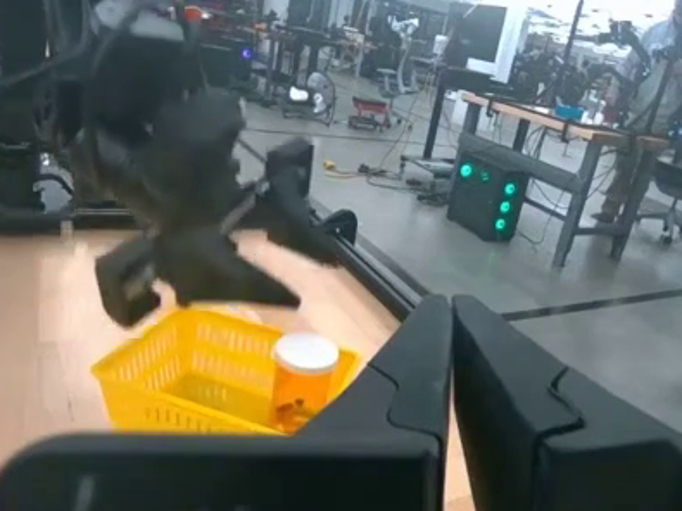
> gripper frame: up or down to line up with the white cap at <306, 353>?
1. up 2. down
2. down
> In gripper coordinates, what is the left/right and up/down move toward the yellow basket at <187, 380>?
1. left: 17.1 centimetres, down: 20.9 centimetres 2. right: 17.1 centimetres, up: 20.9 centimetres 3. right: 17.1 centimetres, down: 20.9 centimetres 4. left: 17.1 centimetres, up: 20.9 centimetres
1. left: 17.1 centimetres, down: 20.9 centimetres
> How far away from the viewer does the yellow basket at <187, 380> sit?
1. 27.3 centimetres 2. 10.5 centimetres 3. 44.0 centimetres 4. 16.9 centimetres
3. 44.0 centimetres
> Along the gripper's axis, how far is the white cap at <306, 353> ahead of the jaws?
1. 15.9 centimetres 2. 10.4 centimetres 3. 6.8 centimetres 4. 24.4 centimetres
4. 24.4 centimetres
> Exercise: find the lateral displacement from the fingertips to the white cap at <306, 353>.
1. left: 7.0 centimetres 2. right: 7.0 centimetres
1. left: 7.0 centimetres
